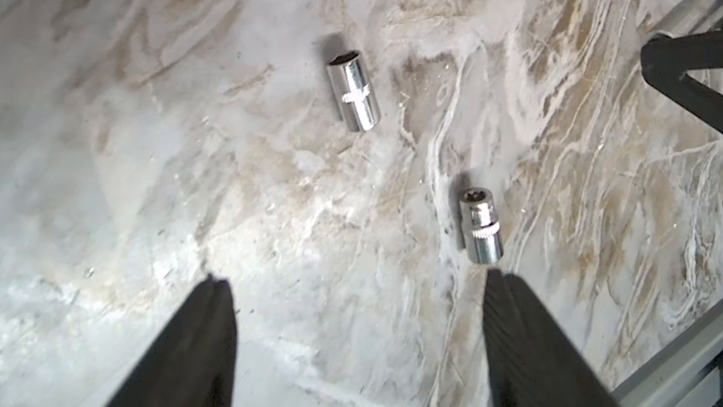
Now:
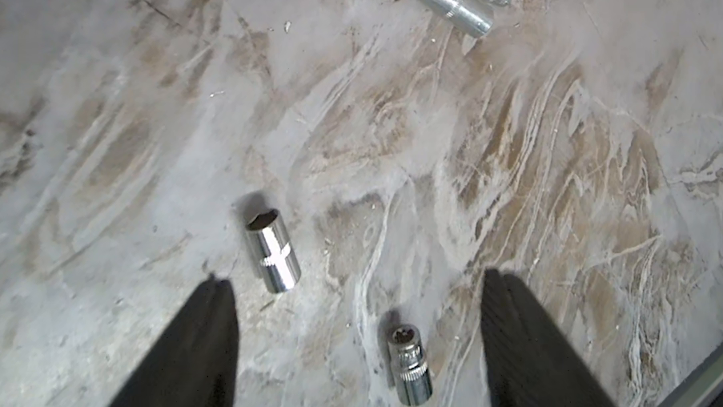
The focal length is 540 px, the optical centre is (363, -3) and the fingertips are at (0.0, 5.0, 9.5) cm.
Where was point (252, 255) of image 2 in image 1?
[332, 93]
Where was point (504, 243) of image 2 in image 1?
[571, 123]
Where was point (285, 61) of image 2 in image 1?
out of view
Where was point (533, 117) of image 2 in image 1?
[602, 1]
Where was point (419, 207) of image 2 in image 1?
[491, 75]
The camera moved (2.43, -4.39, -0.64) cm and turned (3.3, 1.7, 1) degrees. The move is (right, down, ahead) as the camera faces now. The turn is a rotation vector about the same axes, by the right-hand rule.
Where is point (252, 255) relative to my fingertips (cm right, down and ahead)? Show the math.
Same point in image 1: (332, 93)
Lens distortion: small, but non-square pixels can throw off triangulation
Estimated depth: about 19.9 cm
Right of the camera: about -4.1 cm
Down from the camera: about 8.8 cm
Offset = (right, down, depth) - fingertips = (-4.1, 8.8, 19.9) - (0.0, 5.0, 9.5) = (-4.1, 3.8, 10.4) cm
Is that point where the fingertips would close? no
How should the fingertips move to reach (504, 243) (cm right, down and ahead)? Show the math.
Same point in image 1: (571, 123)
Lens distortion: small, but non-square pixels can throw off triangulation
Estimated depth: about 27.2 cm
Right of the camera: about 7.1 cm
Down from the camera: about 11.5 cm
Offset = (right, down, depth) - fingertips = (7.1, 11.5, 27.2) - (0.0, 5.0, 9.5) = (7.1, 6.5, 17.7) cm
Is that point where the fingertips would close? no
